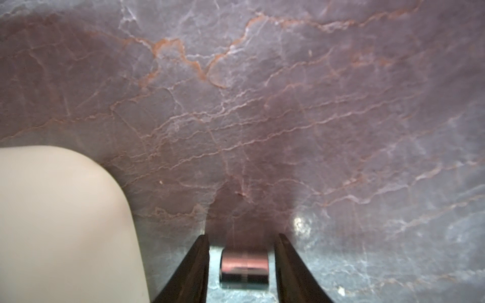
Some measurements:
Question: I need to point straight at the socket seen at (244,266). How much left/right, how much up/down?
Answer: 0.002 m right, 0.001 m down

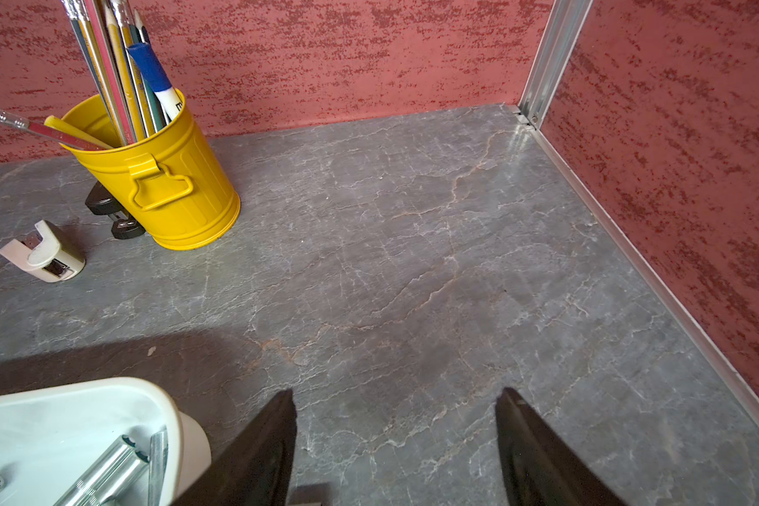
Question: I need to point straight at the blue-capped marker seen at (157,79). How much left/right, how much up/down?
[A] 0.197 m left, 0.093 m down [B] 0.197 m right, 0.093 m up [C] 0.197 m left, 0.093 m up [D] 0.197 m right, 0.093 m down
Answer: C

